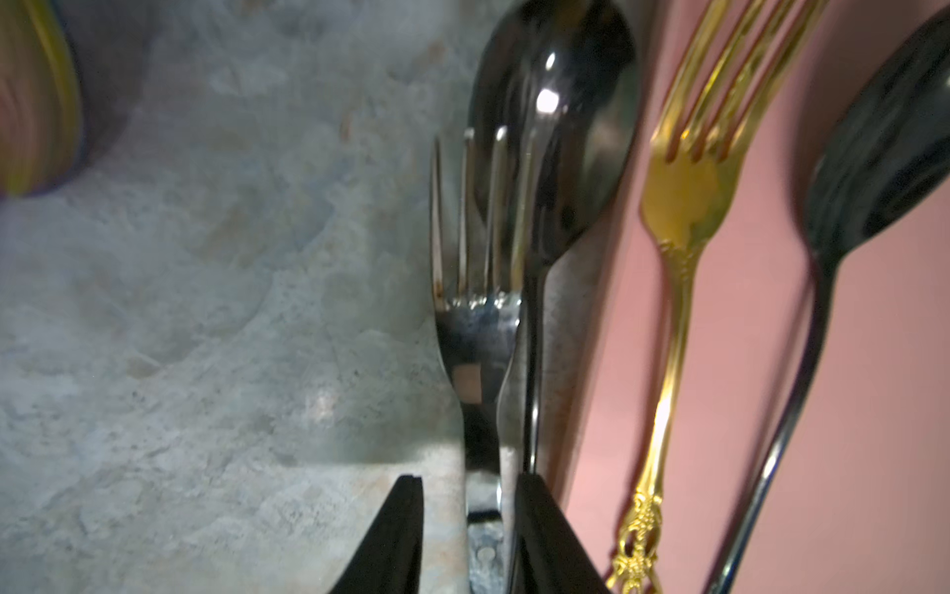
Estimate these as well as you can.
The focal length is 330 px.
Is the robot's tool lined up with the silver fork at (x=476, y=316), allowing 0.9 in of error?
no
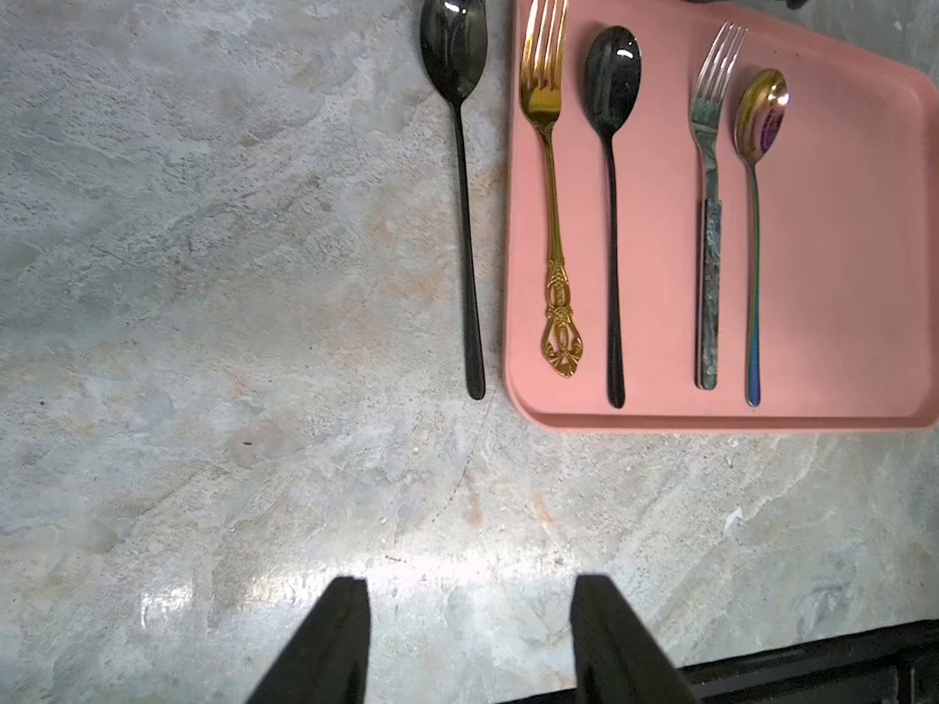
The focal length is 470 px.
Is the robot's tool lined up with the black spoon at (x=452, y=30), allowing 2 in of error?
no
